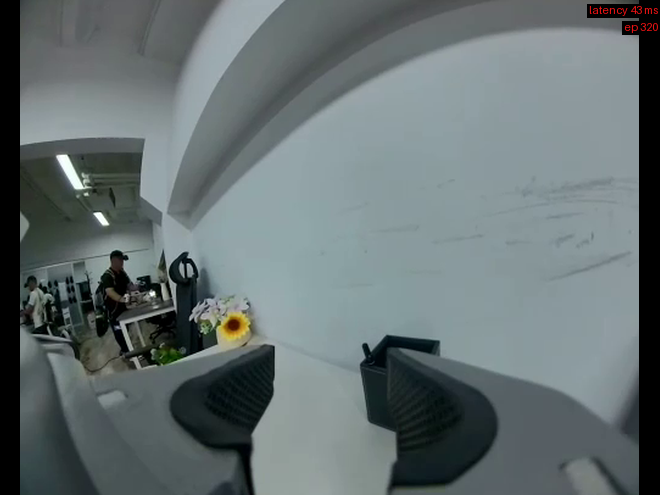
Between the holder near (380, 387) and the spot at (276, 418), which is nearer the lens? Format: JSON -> {"value": "holder near (380, 387)"}
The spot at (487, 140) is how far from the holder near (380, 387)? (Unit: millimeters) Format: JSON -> {"value_mm": 355}
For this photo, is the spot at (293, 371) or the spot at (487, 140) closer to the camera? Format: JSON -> {"value": "spot at (487, 140)"}
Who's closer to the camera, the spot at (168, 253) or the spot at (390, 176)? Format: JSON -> {"value": "spot at (390, 176)"}
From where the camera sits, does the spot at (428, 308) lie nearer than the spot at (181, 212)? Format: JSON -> {"value": true}
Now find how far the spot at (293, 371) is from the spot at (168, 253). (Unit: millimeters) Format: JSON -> {"value_mm": 1238}
